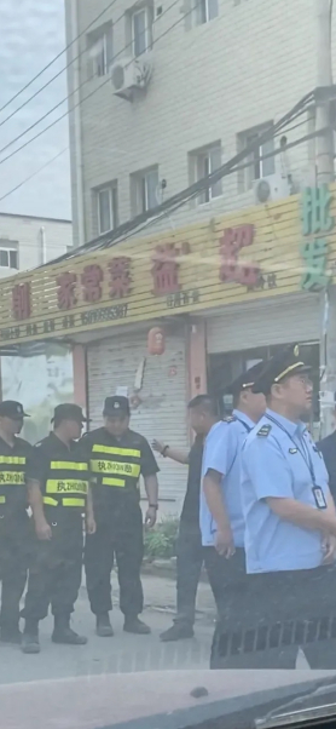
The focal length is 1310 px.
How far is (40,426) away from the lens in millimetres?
7526

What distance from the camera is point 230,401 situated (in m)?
7.46

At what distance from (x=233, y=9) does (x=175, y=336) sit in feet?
7.31

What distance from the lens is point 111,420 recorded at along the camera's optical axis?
7700 millimetres

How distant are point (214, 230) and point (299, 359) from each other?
10.0ft

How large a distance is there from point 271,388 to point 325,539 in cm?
90

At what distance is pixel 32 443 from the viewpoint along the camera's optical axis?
24.5 ft

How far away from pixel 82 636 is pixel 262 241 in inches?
194

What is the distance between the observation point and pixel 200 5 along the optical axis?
8.55 m

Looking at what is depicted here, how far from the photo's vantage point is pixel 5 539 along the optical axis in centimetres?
710

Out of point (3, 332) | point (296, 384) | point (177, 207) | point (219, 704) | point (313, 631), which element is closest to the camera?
point (219, 704)

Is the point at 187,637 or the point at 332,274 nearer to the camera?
the point at 187,637

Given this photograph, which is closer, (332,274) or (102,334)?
(102,334)

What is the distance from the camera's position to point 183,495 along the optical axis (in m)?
7.15

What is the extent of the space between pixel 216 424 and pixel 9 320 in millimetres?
1571

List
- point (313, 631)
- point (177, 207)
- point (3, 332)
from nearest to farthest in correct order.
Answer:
point (313, 631) → point (3, 332) → point (177, 207)

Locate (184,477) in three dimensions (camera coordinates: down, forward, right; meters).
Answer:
(0.63, 7.29, 0.09)

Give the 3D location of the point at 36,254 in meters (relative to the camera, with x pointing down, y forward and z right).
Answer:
(-0.62, 7.53, -0.74)

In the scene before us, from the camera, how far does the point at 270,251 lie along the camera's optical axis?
411 inches

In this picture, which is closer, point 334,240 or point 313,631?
point 313,631

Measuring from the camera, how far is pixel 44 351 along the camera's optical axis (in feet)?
26.9

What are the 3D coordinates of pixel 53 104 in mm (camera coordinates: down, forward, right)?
(-1294, 6730, -572)

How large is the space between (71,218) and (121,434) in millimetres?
1265
